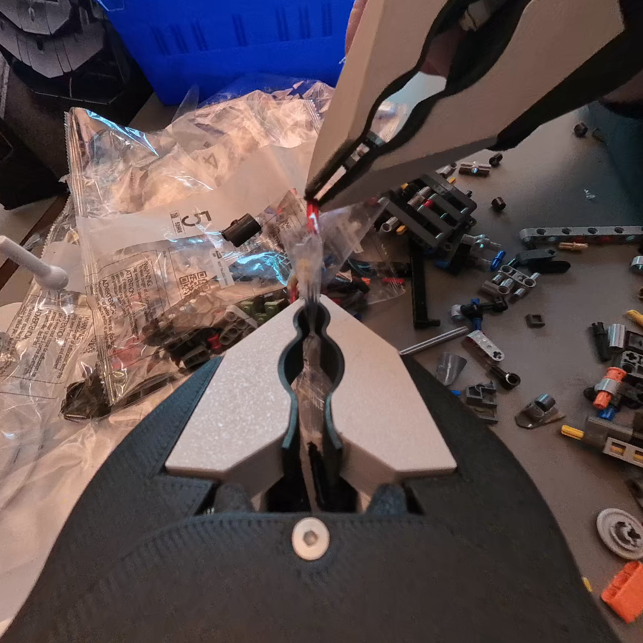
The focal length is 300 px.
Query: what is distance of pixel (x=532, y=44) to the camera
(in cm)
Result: about 9.4 centimeters
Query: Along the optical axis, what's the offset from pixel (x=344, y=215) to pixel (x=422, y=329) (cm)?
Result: about 6.3 centimeters
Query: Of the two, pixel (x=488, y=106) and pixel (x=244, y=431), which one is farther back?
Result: pixel (x=488, y=106)
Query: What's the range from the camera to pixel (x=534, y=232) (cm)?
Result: about 22.1 centimeters
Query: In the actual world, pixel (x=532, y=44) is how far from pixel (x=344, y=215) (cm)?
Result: about 7.7 centimeters
